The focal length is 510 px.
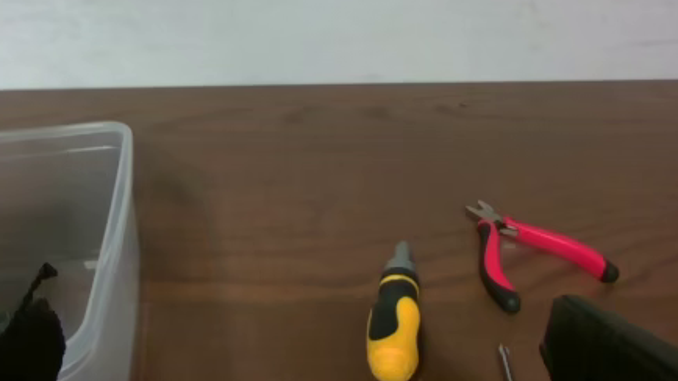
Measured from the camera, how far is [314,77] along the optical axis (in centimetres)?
60.0

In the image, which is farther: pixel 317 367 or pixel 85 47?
pixel 85 47

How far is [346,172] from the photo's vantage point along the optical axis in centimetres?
45.1

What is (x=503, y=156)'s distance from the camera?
0.481 meters

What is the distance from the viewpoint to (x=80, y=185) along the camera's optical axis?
307 millimetres

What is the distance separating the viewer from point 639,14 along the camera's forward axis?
1.936 ft

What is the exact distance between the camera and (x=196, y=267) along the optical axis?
1.144 feet

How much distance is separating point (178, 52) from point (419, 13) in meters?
0.279

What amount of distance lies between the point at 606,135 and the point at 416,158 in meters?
0.202

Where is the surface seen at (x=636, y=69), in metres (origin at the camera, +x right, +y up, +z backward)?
(0.360, 0.148, -0.631)

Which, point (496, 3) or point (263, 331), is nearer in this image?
point (263, 331)

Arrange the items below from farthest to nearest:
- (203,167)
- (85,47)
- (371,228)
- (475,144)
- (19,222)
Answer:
(85,47)
(475,144)
(203,167)
(371,228)
(19,222)

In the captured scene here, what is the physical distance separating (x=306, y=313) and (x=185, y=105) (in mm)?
326

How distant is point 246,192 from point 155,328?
147mm

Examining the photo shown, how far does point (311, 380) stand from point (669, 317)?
222 mm

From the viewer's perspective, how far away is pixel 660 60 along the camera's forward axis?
0.626 meters

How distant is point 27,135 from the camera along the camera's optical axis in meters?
0.287

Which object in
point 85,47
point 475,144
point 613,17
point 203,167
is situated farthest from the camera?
point 613,17

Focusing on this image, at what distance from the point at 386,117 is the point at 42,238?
347 millimetres

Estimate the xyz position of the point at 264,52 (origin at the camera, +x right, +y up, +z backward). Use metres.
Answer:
(-0.086, 0.161, -0.575)

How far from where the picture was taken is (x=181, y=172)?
444 millimetres

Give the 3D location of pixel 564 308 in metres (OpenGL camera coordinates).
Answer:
(0.040, -0.021, -0.096)
